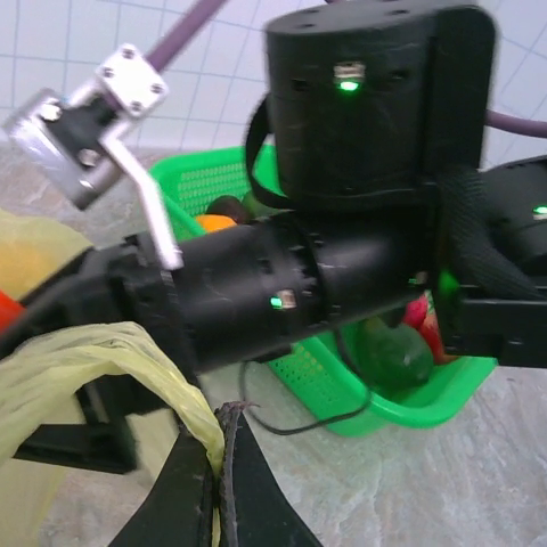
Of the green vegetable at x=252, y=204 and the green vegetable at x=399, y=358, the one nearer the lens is the green vegetable at x=399, y=358.
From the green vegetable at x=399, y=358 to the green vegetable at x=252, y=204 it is 10.0 inches.
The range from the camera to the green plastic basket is 14.9 inches.
